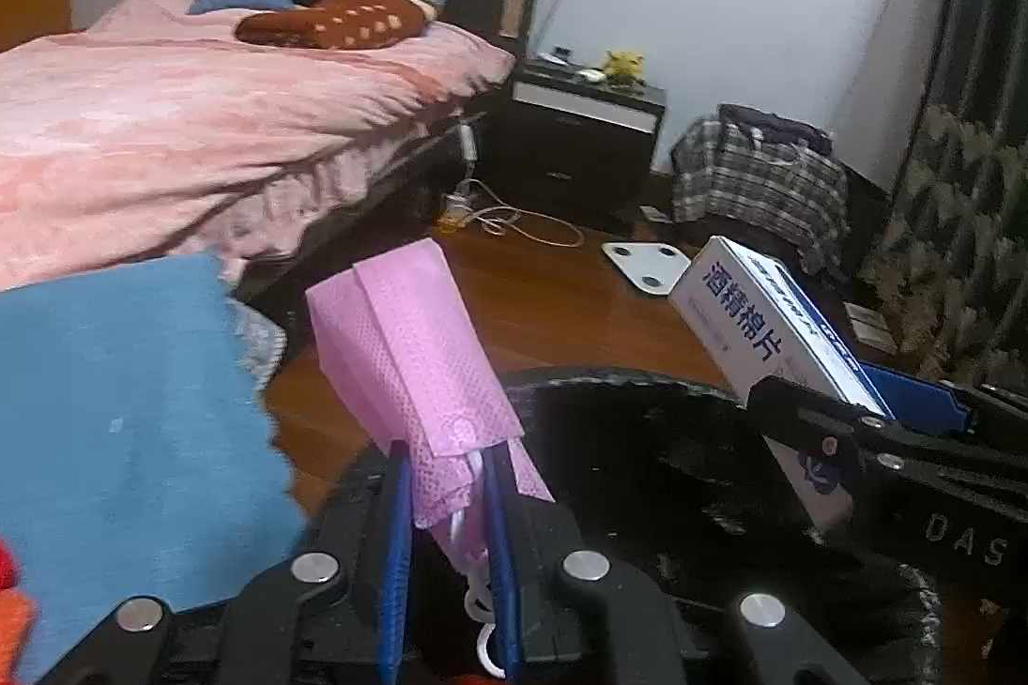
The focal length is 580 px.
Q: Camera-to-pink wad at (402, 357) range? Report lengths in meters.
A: 0.133
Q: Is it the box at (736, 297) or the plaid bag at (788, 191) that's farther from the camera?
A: plaid bag
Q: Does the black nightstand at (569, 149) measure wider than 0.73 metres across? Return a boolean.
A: False
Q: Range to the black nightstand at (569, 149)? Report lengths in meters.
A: 1.753
